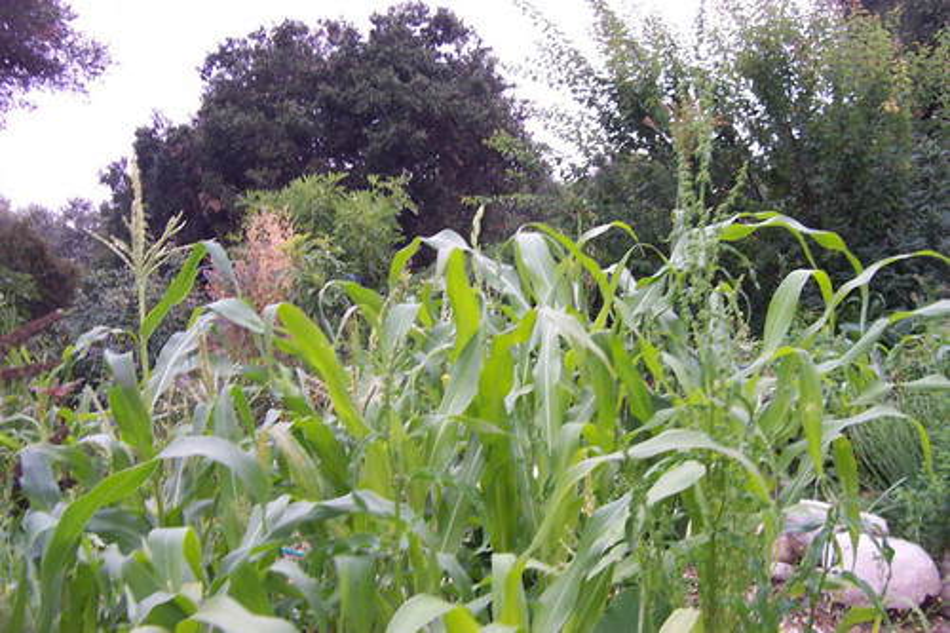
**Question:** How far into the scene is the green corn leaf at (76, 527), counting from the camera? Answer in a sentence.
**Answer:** Seen from the camera, the green corn leaf at (76, 527) lies at a depth of 8.1 feet.

